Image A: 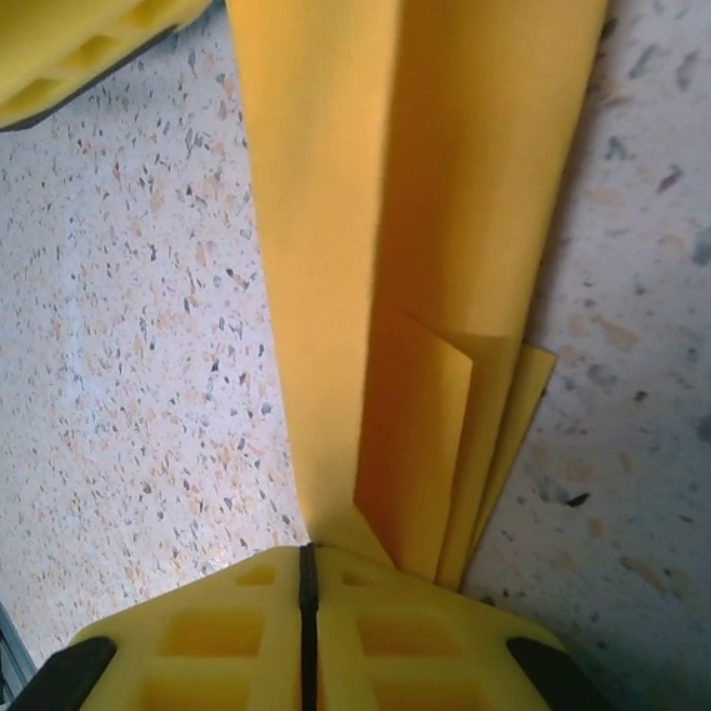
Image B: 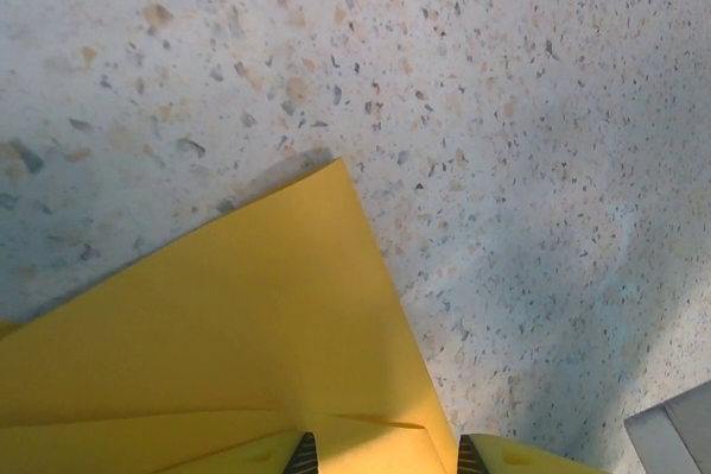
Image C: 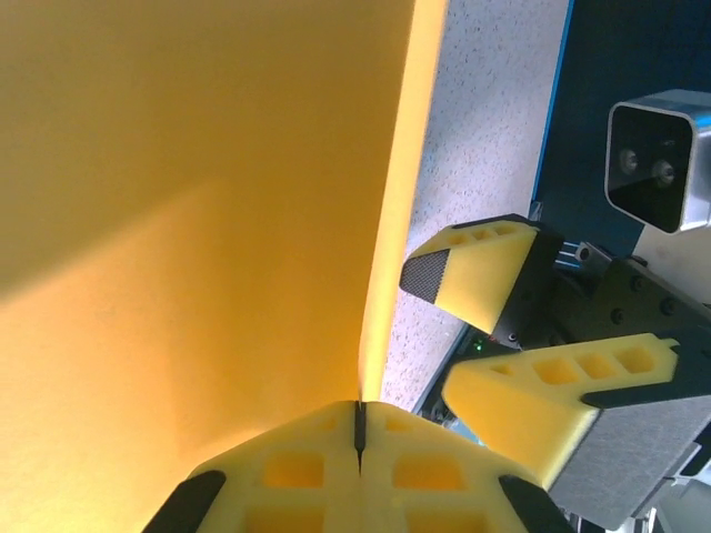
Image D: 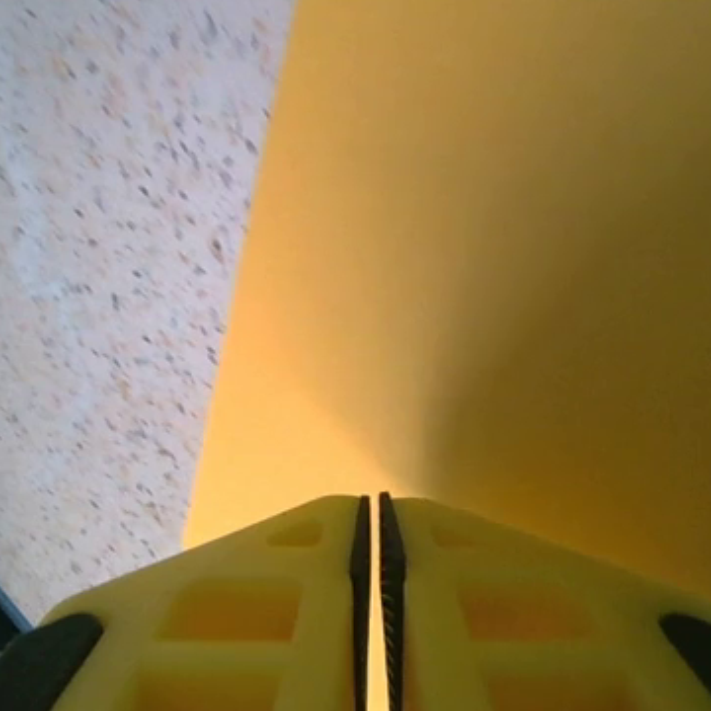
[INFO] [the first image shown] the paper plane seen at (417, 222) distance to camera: 3 inches
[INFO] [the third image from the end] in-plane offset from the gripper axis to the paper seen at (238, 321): left: 1 inch, then up: 1 inch
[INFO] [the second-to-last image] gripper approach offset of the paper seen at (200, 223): 2 inches
